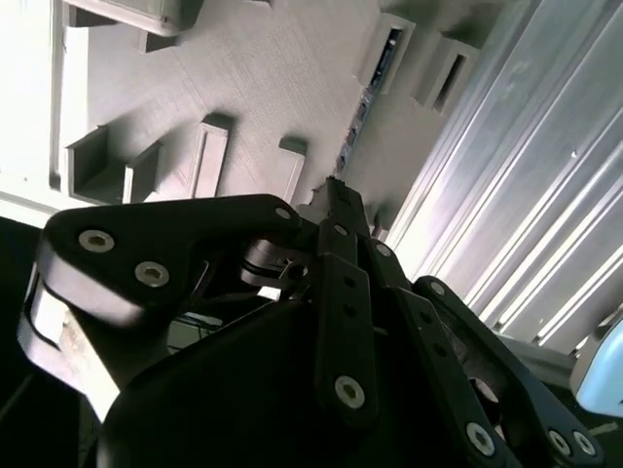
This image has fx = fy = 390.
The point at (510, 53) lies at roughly 21 centimeters from the camera.
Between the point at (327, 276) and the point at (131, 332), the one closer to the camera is the point at (131, 332).
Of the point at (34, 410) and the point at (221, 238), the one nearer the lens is the point at (221, 238).
